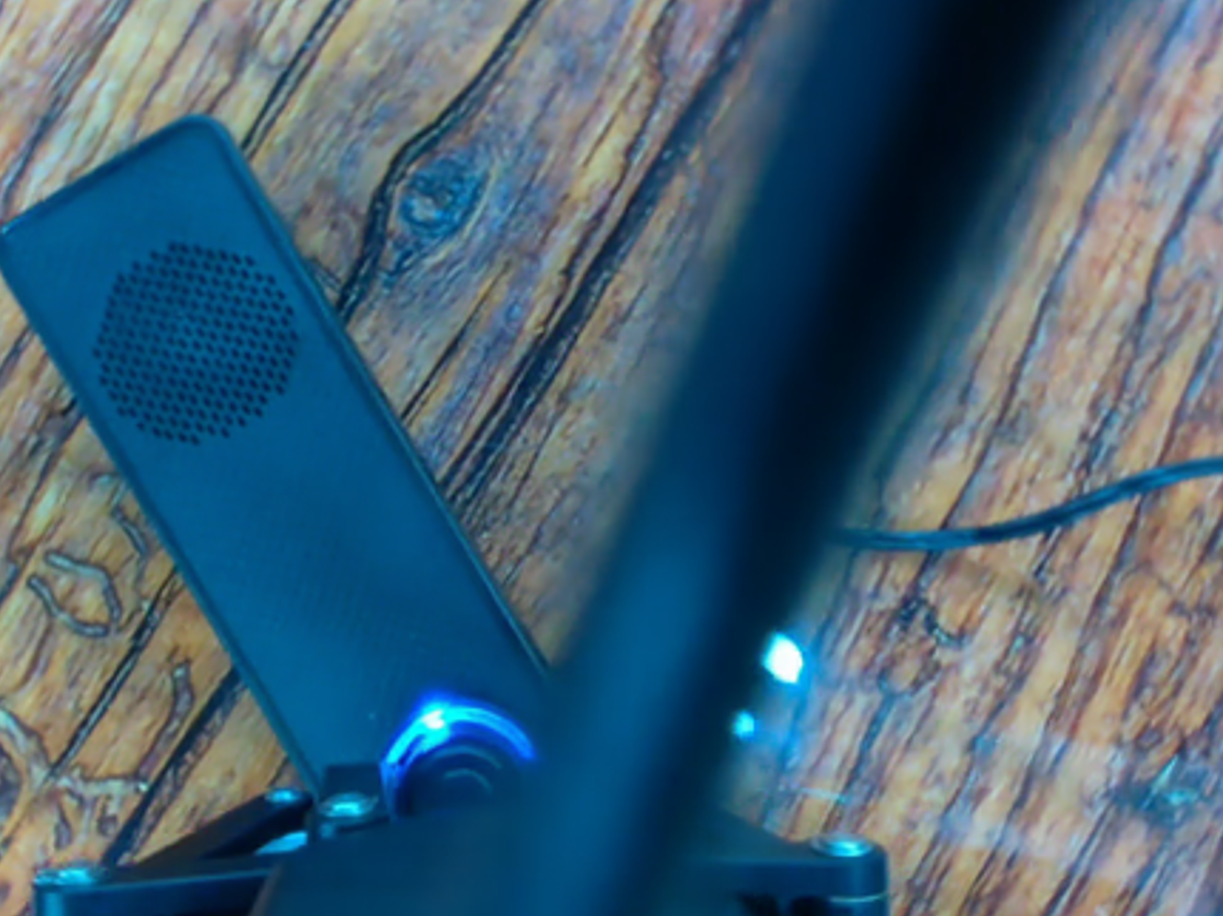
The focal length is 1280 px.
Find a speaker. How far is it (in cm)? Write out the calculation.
Position in the image: (157, 277)
Opposite edges: (96, 172), (417, 713)
Size in the image = sqrt((417 - 96)^2 + (713 - 172)^2) = 629 px
True size ≈ 13.8 cm
Depth = focal length * true size / size in the image = 1280 * 13.8 / 629 = 28.1 cm
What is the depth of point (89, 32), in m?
0.338
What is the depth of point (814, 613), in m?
0.340
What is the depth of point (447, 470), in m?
0.339
